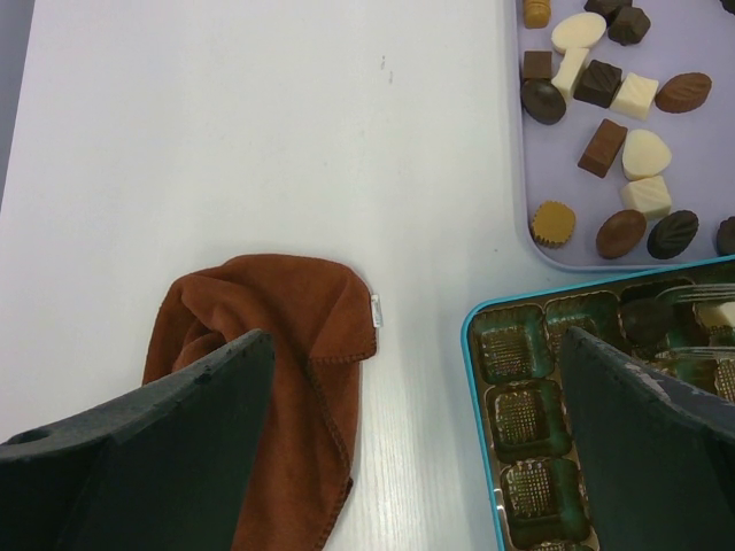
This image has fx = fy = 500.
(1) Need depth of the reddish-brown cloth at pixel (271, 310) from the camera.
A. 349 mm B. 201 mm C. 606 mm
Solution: A.
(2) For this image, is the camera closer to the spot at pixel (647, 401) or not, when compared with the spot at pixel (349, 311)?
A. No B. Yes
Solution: B.
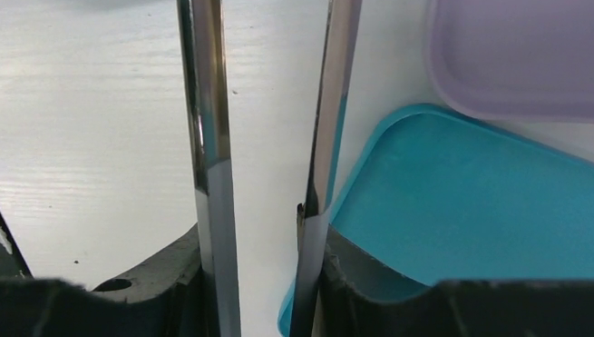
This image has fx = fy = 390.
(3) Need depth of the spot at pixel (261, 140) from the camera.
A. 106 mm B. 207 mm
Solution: B.
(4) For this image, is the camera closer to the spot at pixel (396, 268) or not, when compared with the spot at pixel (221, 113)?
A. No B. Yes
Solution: A.
